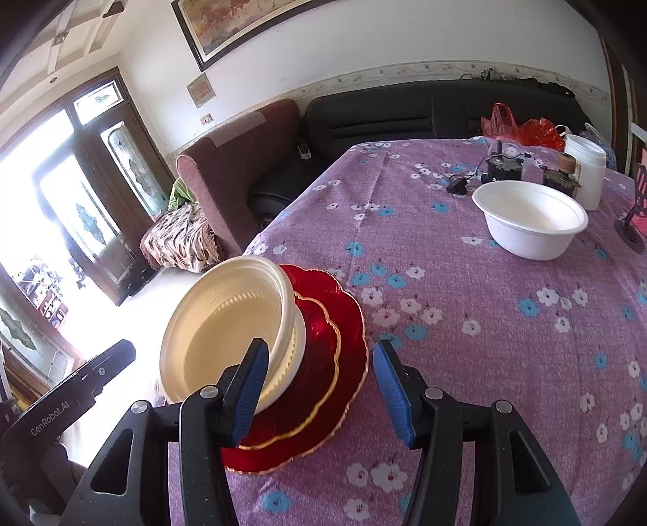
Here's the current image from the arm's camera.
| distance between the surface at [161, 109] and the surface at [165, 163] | 76.5cm |
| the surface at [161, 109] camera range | 194.2cm |
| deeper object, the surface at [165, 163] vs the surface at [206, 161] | the surface at [165, 163] |
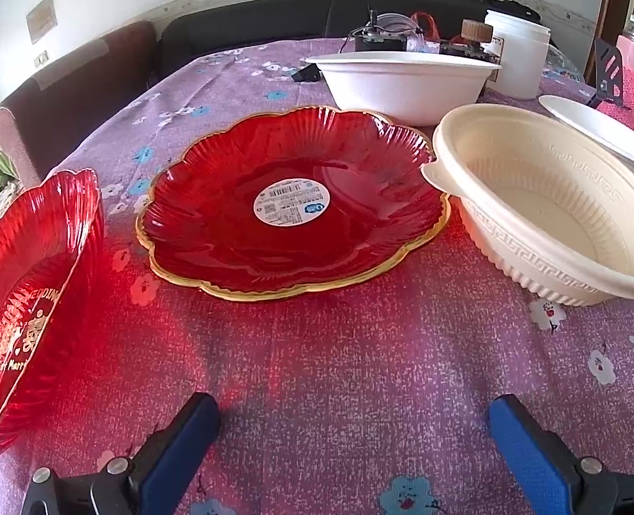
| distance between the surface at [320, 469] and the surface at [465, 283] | 10.1cm |
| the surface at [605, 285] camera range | 7.5cm |
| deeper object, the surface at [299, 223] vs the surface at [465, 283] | the surface at [299, 223] |
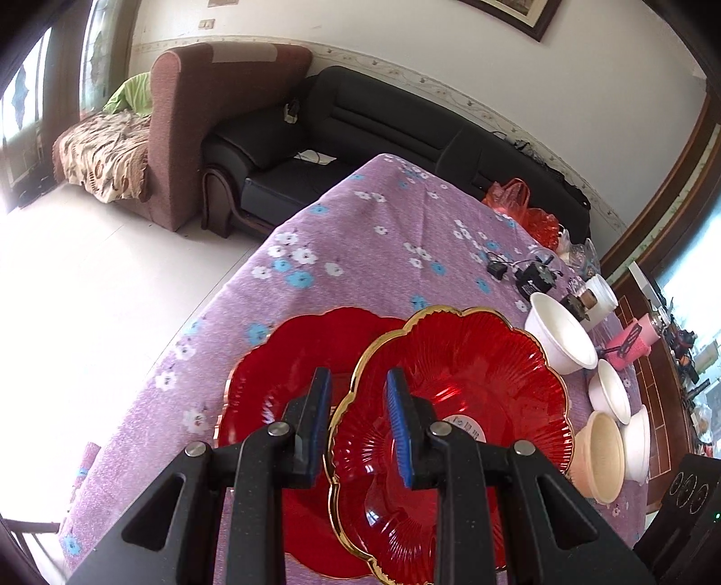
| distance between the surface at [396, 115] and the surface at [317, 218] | 121.1cm |
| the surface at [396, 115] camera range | 117.5cm |
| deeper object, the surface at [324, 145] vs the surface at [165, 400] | the surface at [324, 145] |
